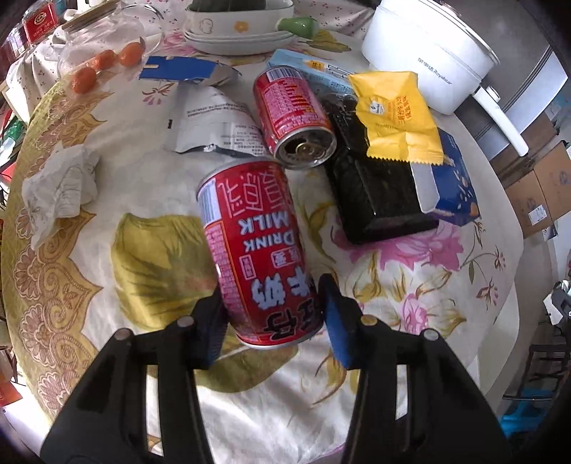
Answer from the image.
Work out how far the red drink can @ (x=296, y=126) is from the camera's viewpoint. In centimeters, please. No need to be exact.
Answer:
Somewhere near 13 cm.
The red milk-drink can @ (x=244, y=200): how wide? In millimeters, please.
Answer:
39 mm
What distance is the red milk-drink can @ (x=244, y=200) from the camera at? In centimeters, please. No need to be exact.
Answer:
I'd say 9 cm.
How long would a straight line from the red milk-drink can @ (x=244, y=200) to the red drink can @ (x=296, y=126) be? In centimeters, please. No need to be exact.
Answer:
Best guess: 7 cm.
